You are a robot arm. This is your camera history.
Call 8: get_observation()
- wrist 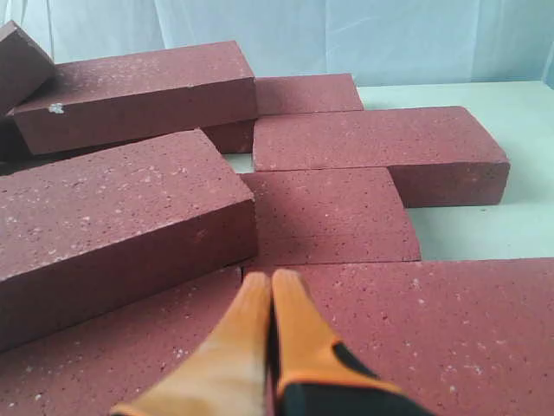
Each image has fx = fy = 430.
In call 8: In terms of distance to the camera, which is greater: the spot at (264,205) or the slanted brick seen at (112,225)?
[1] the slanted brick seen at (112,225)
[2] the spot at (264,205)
2
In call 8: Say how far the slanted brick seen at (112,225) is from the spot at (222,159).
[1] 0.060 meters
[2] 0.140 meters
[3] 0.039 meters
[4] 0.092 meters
4
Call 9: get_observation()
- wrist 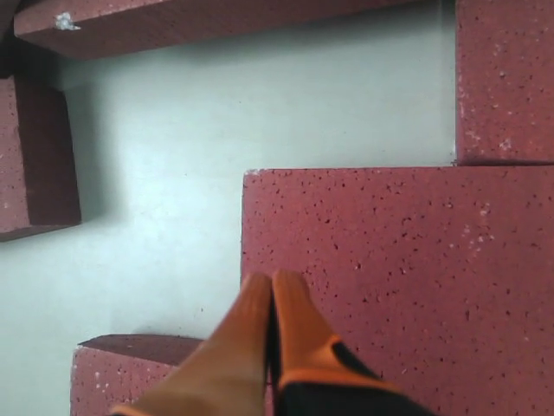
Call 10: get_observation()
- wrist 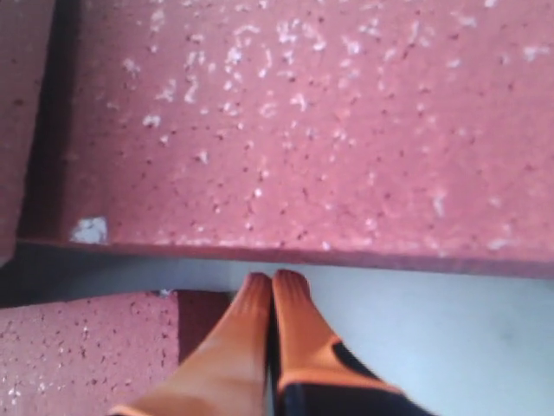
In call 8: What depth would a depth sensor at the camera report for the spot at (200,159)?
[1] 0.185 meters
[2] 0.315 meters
2
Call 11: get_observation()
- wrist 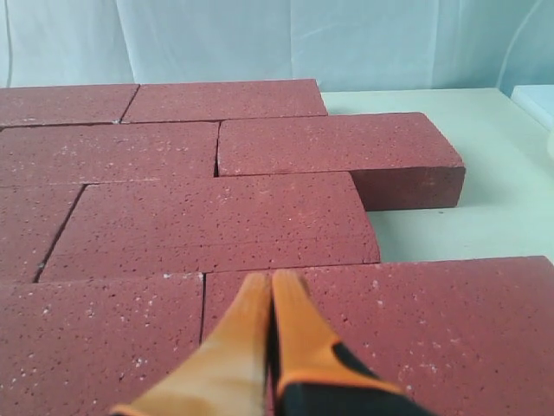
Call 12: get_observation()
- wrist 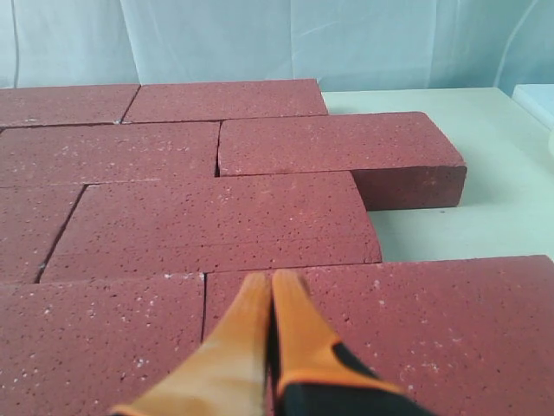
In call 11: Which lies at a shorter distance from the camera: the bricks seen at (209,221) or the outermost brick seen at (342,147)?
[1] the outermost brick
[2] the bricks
2
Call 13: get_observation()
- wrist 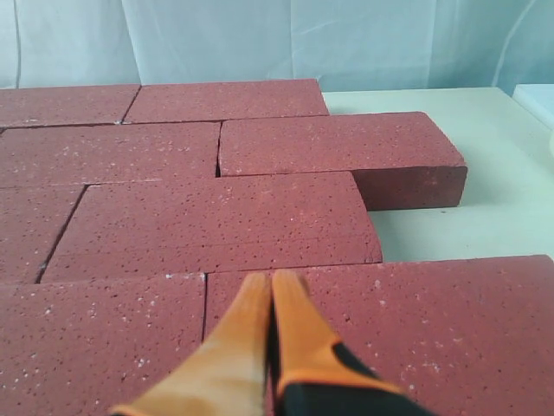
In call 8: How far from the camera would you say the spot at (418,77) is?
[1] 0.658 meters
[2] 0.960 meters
1
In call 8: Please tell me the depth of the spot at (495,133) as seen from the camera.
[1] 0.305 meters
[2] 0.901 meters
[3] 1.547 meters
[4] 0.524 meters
4
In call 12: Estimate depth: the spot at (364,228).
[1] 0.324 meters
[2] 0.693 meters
1
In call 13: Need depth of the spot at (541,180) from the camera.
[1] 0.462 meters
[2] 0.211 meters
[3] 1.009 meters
1
